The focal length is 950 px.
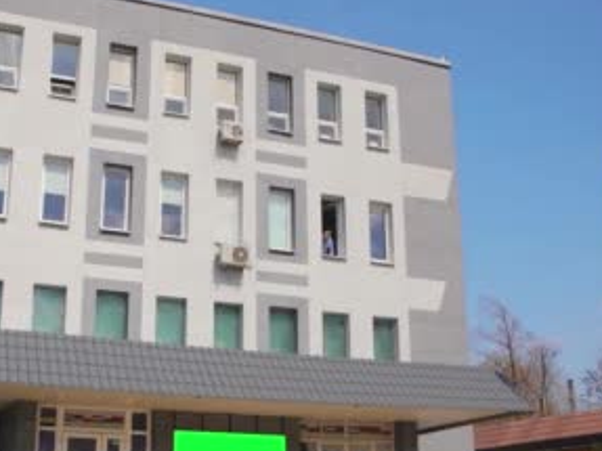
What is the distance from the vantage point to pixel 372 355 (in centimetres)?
2443

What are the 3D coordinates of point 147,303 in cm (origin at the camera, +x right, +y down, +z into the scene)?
(-361, 183, 2207)

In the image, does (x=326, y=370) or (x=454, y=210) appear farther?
(x=454, y=210)

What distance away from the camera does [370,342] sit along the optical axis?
24412 millimetres

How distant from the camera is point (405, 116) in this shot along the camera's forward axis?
2713 centimetres

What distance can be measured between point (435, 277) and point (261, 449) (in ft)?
24.8

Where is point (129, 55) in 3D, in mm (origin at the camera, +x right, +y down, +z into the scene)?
(-4406, -4346, 24149)

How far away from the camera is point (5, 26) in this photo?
22698 mm

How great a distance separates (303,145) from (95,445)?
9714mm

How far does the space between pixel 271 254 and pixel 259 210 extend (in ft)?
3.83

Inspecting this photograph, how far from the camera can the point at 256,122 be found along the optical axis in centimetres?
2491

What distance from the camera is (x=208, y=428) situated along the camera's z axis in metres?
21.1

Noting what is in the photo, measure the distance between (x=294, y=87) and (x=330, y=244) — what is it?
4369 mm

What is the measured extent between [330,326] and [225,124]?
19.0 ft

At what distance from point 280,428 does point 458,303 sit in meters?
6.93

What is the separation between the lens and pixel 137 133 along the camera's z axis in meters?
23.3

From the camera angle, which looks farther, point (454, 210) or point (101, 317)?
point (454, 210)

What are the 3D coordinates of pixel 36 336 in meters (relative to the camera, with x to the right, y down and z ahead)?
(-5.15, 2.16, 18.05)

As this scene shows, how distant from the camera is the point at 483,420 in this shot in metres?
23.1

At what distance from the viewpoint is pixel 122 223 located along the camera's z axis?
22711 mm
